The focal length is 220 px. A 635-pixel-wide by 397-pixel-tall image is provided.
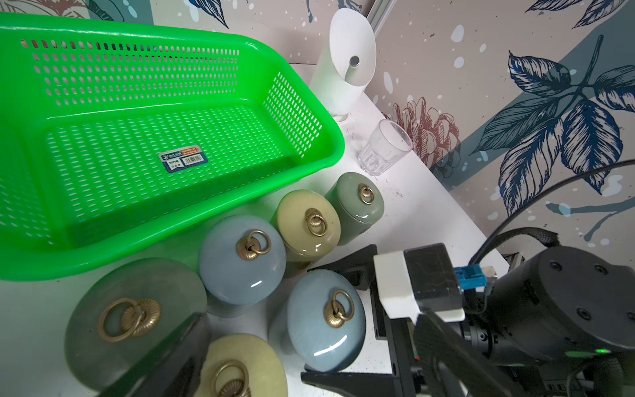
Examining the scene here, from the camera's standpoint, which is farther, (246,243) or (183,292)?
(246,243)

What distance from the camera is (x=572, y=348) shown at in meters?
0.133

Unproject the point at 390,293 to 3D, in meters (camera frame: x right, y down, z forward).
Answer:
(0.048, 0.058, 0.138)

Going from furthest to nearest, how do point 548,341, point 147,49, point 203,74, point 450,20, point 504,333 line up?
point 450,20, point 203,74, point 147,49, point 504,333, point 548,341

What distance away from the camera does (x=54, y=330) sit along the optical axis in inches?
7.54

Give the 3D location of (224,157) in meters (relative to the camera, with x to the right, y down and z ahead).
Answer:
(-0.140, -0.054, 0.351)

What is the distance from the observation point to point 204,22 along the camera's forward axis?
1.504 ft

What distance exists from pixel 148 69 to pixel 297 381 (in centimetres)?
41.8

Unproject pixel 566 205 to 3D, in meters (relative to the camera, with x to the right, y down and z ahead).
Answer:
(0.574, 0.024, 0.504)

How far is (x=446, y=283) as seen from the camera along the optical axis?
13.1 centimetres

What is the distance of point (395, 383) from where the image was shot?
0.541ft

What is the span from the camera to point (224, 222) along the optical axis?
0.212 meters

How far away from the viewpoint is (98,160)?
0.273 metres

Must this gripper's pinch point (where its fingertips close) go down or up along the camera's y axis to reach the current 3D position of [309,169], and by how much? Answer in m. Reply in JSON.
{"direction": "up", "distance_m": 0.079}

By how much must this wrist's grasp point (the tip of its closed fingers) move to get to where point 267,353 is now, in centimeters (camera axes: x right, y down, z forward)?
(-3.6, 6.5, 7.7)

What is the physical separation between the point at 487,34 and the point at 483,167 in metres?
0.296

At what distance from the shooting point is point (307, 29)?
61.9 centimetres

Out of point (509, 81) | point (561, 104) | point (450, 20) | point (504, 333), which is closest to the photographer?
point (504, 333)

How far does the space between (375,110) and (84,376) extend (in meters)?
0.715

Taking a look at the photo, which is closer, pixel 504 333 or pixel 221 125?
pixel 504 333

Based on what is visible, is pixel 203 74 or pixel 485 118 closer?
pixel 203 74

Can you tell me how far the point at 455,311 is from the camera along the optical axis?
135mm

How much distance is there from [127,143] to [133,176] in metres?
0.050

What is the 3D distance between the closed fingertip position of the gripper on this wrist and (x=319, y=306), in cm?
11.1

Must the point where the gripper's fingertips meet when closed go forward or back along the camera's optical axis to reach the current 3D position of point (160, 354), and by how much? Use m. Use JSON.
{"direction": "back", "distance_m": 0.027}

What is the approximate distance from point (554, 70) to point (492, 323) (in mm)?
563

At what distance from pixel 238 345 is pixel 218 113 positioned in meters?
0.350
